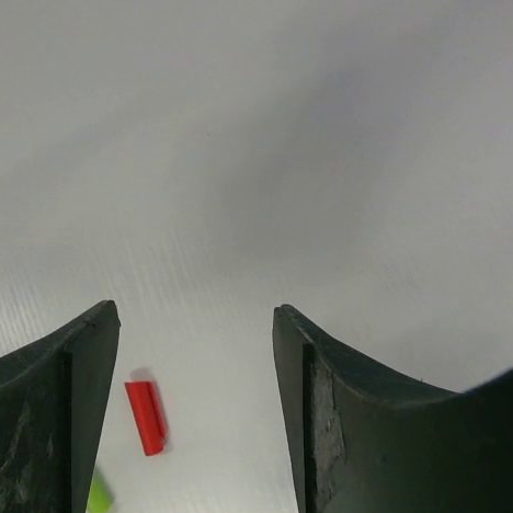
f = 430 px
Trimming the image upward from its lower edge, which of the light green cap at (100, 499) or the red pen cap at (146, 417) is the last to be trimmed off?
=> the red pen cap
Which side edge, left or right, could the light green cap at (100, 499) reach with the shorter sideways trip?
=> left
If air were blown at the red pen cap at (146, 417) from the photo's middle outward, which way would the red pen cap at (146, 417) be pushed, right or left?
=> left
